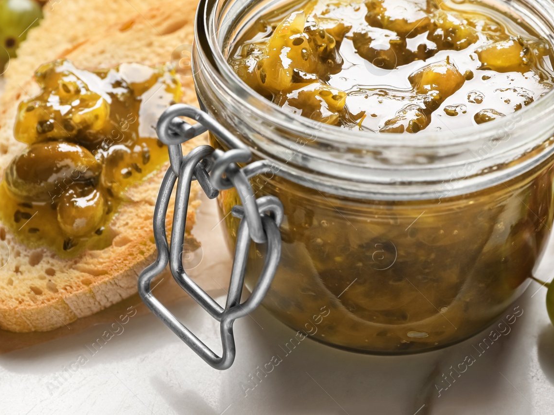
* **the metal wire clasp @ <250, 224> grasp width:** 2.7 cm
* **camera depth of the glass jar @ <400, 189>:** 22.4 cm
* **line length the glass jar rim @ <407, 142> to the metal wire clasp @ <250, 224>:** 3.6 cm
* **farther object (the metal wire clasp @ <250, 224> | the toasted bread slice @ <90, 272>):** The toasted bread slice
